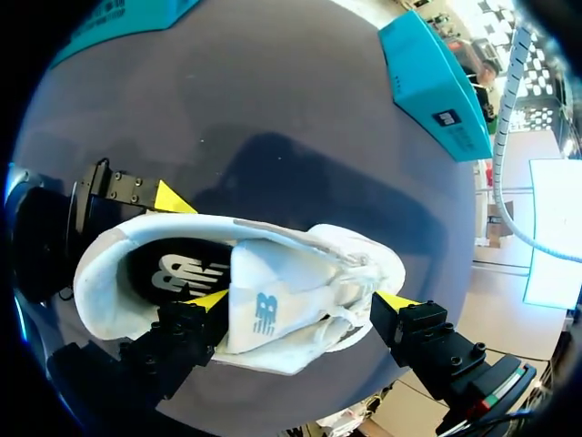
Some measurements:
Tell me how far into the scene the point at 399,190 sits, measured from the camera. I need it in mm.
280mm
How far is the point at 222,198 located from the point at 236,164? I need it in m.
0.036m
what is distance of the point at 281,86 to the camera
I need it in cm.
18.5cm
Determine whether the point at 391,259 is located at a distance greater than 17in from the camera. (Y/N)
N
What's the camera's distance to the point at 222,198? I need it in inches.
6.5in
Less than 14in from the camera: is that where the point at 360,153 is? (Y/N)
Y
